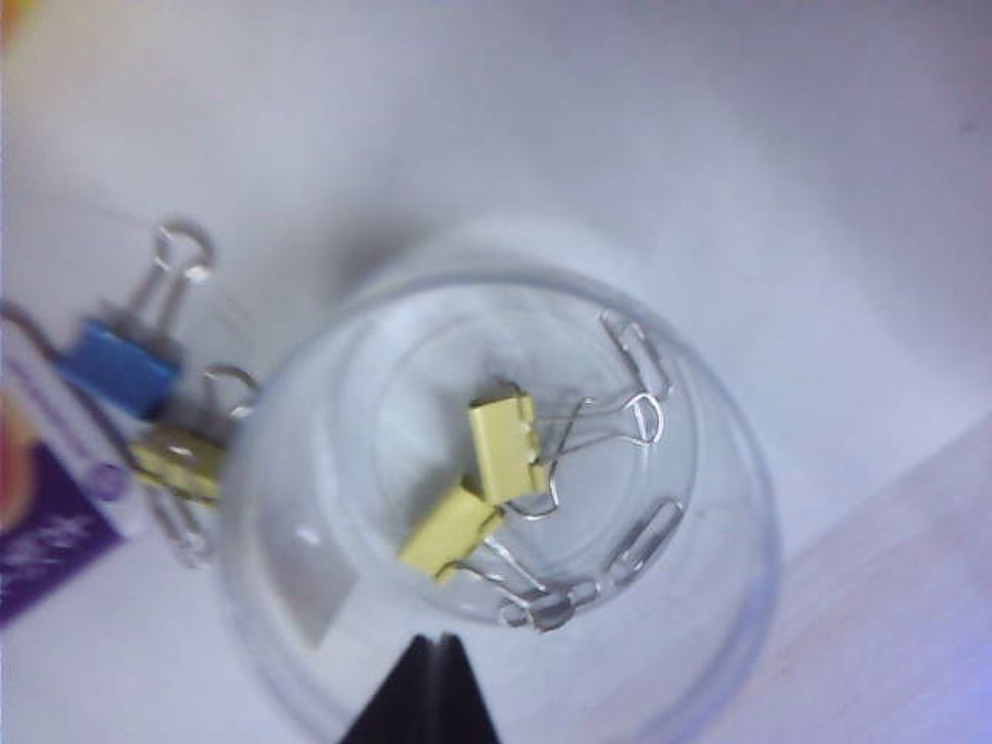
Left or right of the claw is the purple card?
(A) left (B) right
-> A
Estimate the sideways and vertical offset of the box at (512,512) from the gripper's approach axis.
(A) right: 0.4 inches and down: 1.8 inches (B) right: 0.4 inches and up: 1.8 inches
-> A
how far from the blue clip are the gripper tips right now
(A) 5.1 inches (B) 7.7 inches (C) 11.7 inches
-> A
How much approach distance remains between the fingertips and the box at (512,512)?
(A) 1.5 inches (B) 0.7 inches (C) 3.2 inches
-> C
